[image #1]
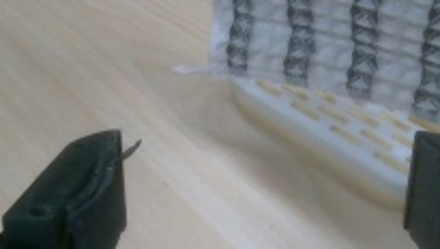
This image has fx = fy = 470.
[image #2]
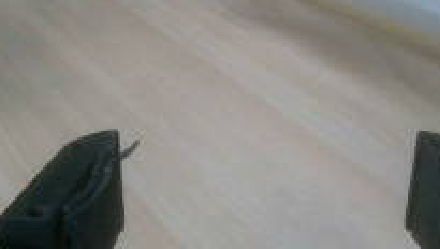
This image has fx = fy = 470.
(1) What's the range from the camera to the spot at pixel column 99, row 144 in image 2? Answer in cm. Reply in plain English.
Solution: The distance between the lens and the spot at pixel column 99, row 144 in image 2 is 9.0 centimeters.
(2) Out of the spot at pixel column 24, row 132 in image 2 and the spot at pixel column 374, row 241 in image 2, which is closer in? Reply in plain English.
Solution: Of the spot at pixel column 374, row 241 in image 2 and the spot at pixel column 24, row 132 in image 2, the one nearer the lens is the spot at pixel column 374, row 241 in image 2.
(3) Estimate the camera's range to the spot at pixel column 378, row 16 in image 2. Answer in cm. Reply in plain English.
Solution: The distance between the lens and the spot at pixel column 378, row 16 in image 2 is 25.1 centimeters.
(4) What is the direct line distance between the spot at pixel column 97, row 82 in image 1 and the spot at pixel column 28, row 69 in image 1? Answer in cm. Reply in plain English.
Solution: The 3D distance between the spot at pixel column 97, row 82 in image 1 and the spot at pixel column 28, row 69 in image 1 comes to 6.7 centimeters.
